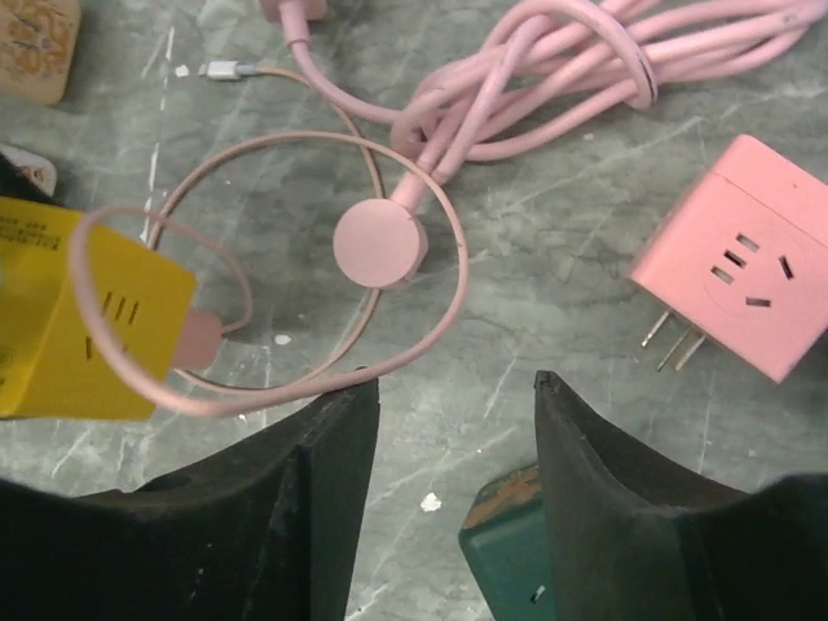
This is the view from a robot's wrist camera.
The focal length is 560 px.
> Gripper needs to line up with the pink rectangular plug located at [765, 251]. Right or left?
right
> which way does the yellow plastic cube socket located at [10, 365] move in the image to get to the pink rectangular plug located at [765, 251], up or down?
up
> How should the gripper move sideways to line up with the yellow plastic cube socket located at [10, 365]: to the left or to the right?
left
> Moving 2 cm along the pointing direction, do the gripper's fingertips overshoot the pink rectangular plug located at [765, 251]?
no
